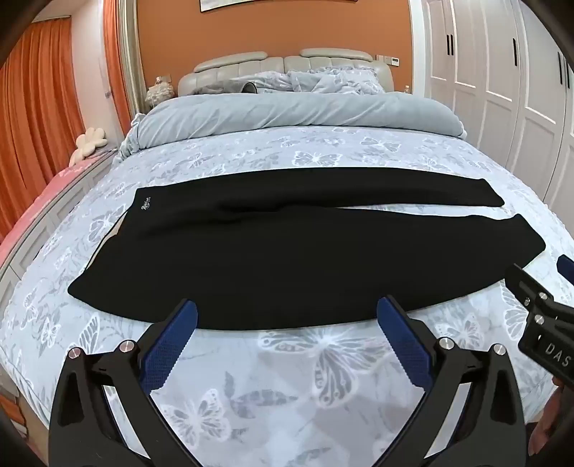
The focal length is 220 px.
Camera distance of the bed @ <322, 377>? Roughly is fine. Don't use digits.
Eighteen centimetres.
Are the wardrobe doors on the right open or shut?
Shut
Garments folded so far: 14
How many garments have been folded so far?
14 garments
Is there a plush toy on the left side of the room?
Yes, a pale plush toy is sitting on the left side of the room.
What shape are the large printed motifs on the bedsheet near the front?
The large printed motifs are shaped like butterflies.
I want the one farther from the camera, the rolled grey duvet @ <287, 111> or the small white logo @ <146, 206>.
The rolled grey duvet.
